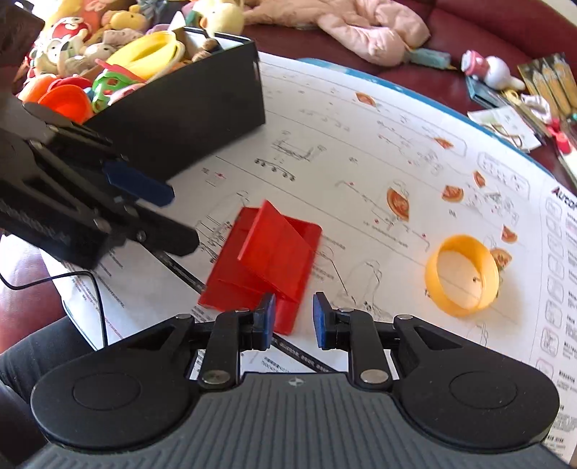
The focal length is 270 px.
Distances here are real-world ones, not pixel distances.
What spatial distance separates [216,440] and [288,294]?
0.165 m

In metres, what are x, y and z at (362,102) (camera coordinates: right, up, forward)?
(0.102, 0.204, 0.378)

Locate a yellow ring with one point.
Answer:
(462, 274)

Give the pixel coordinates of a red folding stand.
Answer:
[267, 260]

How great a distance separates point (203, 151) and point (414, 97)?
1.199 ft

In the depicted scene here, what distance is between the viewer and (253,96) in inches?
10.99

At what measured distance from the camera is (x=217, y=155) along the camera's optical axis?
0.996ft

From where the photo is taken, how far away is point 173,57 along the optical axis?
25.6cm

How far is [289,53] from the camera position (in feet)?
1.706

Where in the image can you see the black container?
[180,119]

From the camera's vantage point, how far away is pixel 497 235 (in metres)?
0.264

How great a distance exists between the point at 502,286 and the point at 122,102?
42.2 centimetres

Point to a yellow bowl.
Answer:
(152, 54)

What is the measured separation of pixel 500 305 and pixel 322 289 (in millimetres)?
196

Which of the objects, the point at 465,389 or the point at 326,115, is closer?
the point at 465,389

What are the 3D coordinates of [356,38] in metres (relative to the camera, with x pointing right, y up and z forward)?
(0.155, 0.507, 0.555)

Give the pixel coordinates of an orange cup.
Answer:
(69,101)

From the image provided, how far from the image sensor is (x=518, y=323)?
0.208 metres

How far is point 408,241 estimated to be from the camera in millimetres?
254

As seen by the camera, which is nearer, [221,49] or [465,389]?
[465,389]

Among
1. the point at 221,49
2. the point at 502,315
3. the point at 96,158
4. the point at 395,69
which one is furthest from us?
the point at 395,69

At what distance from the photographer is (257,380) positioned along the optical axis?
55 mm
